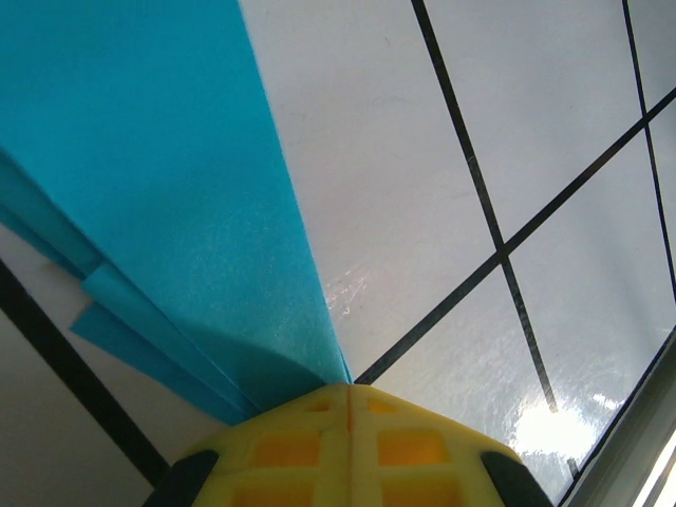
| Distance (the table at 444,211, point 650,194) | 11.9cm |
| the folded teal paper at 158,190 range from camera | 6.6cm |
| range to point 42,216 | 6.0cm |
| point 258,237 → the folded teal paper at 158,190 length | 1.9cm |
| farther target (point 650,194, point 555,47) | point 650,194 |
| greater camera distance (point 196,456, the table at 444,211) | the table at 444,211 |
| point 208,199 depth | 7.0cm |
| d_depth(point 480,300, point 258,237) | 4.1cm |
